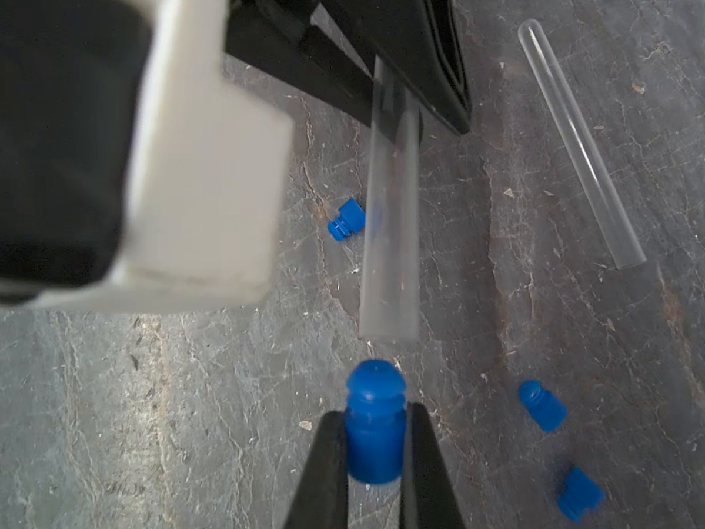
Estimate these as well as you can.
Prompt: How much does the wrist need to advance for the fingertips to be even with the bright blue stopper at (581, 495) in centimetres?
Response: 5.8

